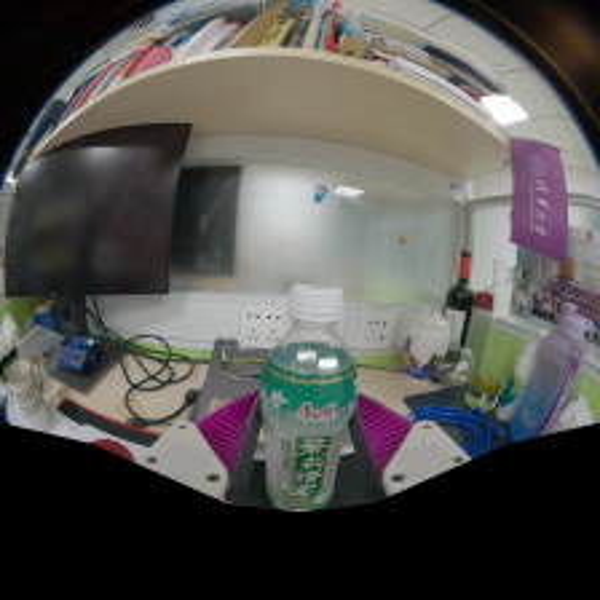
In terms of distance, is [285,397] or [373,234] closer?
[285,397]

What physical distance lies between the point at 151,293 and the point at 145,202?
0.161m

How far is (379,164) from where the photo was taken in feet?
1.349

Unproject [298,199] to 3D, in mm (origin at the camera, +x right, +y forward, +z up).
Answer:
(-4, 424, 192)

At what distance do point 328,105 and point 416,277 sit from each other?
15.84 inches

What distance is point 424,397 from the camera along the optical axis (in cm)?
35.7

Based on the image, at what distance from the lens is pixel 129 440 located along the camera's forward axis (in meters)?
0.189

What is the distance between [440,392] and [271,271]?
41.1 cm

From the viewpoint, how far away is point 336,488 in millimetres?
185

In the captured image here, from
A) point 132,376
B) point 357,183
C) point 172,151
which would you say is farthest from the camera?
point 357,183

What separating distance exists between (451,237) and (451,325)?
0.223 m

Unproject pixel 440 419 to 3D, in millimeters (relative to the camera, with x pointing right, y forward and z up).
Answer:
(219, 281, -188)

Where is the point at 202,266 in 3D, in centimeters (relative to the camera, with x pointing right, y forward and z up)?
(-19.3, 42.9, 6.4)

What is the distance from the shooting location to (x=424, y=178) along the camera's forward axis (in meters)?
0.424

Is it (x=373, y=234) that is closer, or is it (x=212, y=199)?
(x=212, y=199)

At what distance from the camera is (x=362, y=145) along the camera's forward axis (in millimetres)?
388

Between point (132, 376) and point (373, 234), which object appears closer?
point (132, 376)

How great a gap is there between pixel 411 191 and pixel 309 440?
0.519 meters

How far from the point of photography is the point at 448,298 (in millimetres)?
446

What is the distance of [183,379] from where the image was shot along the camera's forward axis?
0.369 metres

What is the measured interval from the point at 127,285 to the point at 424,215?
0.627 m

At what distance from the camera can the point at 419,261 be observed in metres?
0.483

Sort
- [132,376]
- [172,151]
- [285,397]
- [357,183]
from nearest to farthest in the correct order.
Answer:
[285,397], [172,151], [132,376], [357,183]
